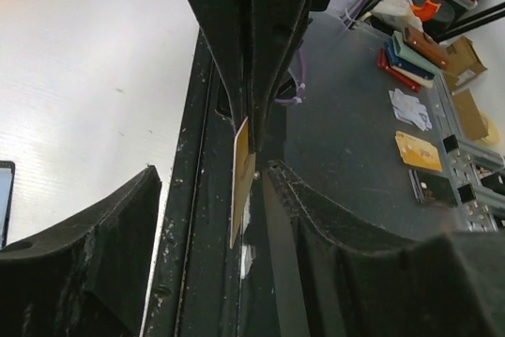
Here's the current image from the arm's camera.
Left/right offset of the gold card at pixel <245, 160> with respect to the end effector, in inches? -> 0.6 inches to the right.
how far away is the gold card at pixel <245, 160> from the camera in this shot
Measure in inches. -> 7.7 inches.
